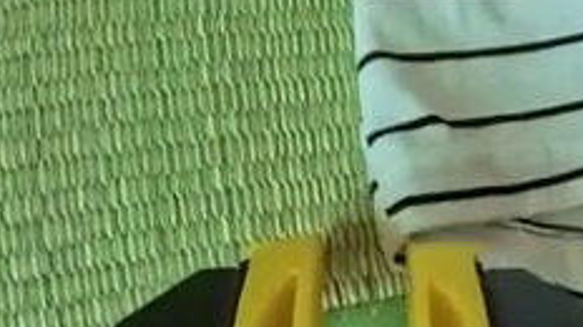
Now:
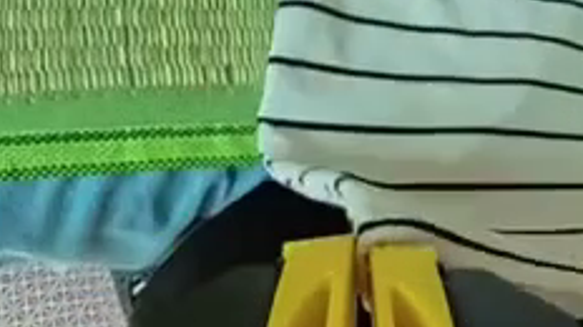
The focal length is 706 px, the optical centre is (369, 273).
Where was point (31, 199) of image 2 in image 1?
out of view
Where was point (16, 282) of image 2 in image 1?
out of view
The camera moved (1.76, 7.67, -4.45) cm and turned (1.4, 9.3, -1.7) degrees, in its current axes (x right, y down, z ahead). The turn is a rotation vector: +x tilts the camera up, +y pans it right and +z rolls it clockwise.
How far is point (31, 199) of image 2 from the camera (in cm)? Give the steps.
Match in image 1: out of view, so can't triangulate
Depth ≈ 21.8 cm
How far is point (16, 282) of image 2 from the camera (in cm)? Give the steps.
Match in image 1: out of view, so can't triangulate
Depth ≈ 67.3 cm
